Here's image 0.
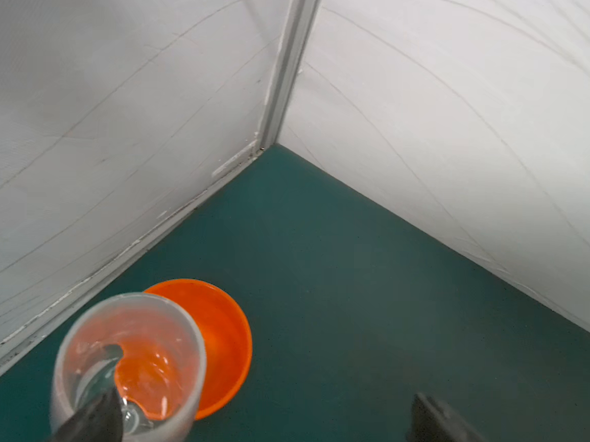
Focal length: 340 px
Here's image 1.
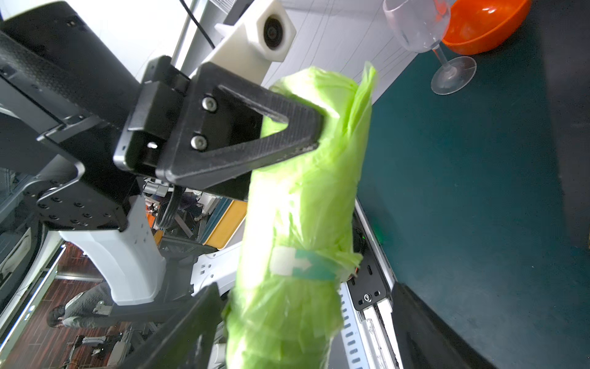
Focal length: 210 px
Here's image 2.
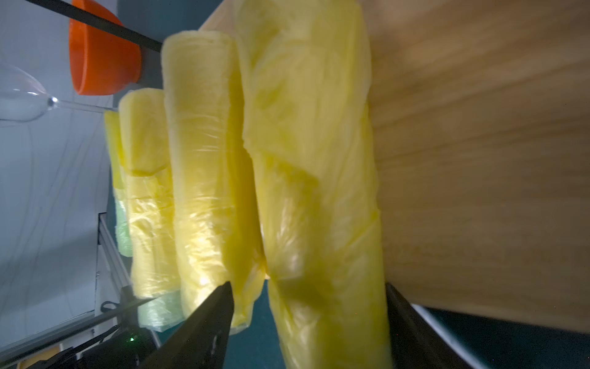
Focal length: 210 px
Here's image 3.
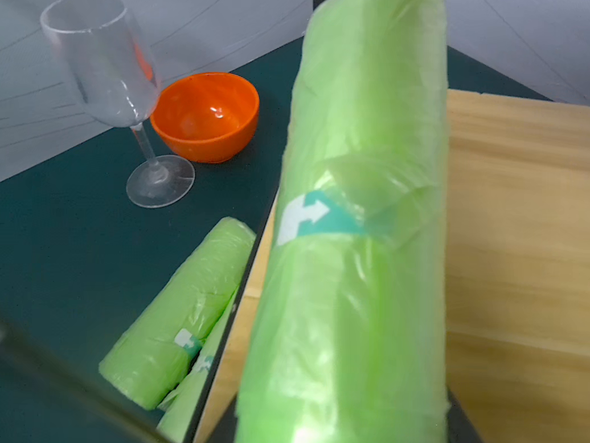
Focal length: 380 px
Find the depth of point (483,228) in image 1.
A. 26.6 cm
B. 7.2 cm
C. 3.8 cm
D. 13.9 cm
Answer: A.
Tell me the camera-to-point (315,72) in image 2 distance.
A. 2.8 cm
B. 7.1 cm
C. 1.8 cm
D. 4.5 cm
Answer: B.
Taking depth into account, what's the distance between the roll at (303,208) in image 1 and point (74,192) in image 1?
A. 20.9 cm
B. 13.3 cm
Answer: A.
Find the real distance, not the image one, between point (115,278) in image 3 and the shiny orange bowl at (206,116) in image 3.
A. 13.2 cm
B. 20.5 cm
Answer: B.
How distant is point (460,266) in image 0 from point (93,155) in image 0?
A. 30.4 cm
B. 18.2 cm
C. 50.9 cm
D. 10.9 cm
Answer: C.
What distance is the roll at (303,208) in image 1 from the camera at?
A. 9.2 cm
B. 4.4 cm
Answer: A.
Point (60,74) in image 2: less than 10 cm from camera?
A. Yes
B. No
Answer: B.
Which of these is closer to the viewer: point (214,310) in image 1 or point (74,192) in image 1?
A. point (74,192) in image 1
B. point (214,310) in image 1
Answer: B.
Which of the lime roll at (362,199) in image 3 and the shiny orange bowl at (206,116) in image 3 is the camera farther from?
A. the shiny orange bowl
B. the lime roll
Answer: A.
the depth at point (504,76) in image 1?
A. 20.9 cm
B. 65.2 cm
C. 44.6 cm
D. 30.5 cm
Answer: D.
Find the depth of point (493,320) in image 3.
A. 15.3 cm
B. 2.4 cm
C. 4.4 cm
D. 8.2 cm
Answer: A.
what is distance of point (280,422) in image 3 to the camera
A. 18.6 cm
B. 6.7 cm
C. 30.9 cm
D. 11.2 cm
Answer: B.
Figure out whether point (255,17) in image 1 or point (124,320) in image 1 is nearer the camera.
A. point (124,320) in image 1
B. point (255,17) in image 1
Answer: B.
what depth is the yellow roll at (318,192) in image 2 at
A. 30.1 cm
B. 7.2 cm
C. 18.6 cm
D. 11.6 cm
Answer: B.
